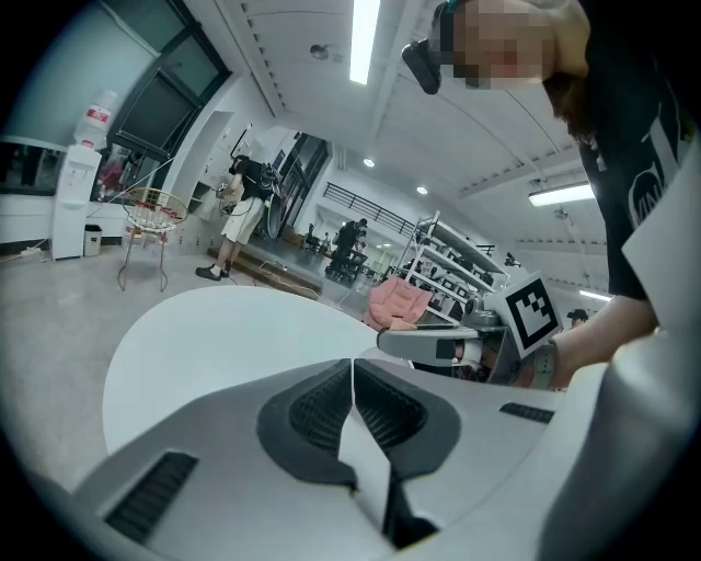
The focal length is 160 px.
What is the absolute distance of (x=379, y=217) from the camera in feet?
15.296

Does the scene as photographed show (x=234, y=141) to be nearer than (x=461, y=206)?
Yes

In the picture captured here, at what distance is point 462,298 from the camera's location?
2563 millimetres

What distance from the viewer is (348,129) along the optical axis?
86.77 inches

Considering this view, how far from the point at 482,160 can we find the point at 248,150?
3280 mm

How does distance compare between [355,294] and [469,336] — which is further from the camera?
[355,294]

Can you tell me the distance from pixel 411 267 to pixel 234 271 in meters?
2.418

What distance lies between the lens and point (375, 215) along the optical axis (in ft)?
15.339

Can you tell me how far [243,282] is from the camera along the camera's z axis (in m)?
1.819

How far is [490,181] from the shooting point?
1.873 m

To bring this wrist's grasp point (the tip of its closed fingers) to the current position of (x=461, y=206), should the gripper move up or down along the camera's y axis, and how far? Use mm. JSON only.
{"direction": "up", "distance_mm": 1542}

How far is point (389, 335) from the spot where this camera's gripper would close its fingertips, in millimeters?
57

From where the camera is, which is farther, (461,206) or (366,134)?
(461,206)

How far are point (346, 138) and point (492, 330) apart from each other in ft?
11.110

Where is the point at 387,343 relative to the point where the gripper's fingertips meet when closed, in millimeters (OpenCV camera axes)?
(28, 10, 47)

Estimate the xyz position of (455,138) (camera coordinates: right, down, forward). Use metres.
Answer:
(1.386, -1.882, 1.586)

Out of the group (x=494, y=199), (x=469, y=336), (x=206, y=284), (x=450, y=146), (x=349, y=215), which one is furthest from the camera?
(x=349, y=215)

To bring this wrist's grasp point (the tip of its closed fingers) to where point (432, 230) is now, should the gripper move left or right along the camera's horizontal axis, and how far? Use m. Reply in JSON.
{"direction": "right", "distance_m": 1.151}

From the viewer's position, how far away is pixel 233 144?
1457 mm

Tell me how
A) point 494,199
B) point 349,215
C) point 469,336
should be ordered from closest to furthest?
point 469,336 < point 494,199 < point 349,215

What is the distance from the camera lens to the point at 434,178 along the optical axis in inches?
102.72

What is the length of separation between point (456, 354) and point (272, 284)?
2.303 meters

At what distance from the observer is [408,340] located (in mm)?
147

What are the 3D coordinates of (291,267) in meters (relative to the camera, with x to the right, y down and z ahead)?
(-0.992, -0.198, 2.691)

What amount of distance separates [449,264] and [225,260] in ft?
10.038

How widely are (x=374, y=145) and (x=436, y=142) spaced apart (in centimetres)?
107.2

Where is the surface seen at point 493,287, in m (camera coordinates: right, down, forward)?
(2.826, 0.159, 2.695)
